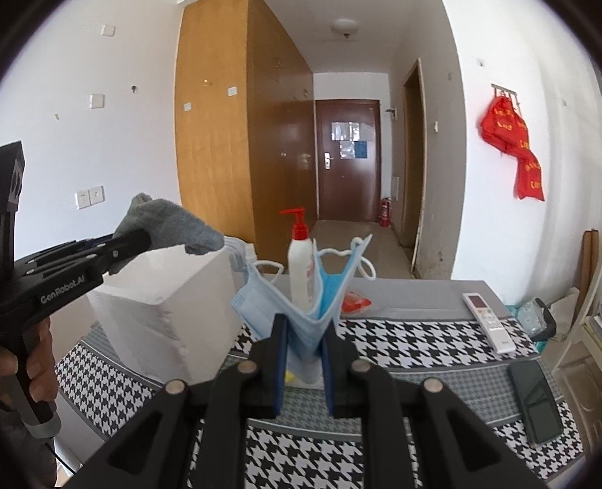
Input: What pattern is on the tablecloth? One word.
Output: Houndstooth
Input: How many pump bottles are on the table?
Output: One pump bottle
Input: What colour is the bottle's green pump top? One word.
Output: Red
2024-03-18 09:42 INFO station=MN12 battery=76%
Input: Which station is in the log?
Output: Station MN12
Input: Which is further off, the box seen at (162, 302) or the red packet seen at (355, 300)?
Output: the red packet
